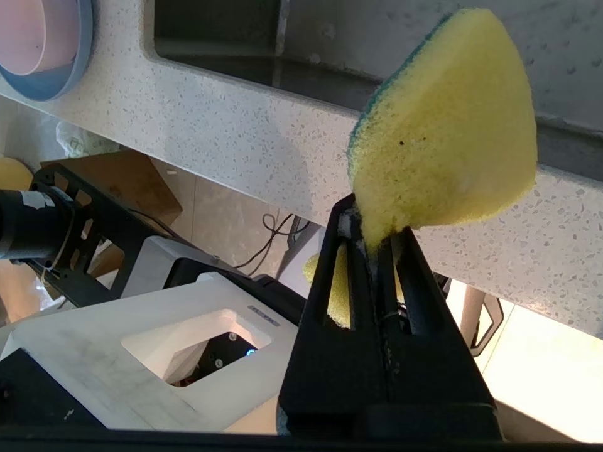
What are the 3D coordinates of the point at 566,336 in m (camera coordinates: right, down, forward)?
(0.731, 0.304, 1.066)

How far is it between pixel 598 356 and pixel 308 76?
1.11 meters

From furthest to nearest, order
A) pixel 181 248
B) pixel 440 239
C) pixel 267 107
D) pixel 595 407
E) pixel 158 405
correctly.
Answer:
1. pixel 595 407
2. pixel 181 248
3. pixel 267 107
4. pixel 440 239
5. pixel 158 405

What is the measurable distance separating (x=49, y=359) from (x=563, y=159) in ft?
1.23

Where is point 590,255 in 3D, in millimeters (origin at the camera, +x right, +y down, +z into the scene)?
(195, 20, 260)

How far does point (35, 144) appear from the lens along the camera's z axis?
211.6 cm

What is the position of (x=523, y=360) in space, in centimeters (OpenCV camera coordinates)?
(64.8, 39.1, 113.6)

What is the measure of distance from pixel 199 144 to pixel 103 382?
0.24 meters

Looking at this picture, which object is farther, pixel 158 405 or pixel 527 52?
pixel 527 52

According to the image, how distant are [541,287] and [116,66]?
45.6cm

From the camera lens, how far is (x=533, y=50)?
419 millimetres

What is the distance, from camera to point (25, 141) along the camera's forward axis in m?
2.16

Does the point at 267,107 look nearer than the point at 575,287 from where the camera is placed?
No

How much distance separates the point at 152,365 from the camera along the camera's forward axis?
0.34 meters

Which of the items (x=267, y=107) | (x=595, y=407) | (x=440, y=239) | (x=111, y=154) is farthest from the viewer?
(x=111, y=154)

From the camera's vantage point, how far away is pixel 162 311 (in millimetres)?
353

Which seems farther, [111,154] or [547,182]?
[111,154]

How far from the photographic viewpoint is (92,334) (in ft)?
0.92

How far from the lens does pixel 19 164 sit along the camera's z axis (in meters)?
2.23

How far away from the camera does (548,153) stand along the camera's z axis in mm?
317

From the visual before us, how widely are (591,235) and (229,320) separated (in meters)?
0.33

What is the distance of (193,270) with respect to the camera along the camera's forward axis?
488mm

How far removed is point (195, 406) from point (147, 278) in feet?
0.89
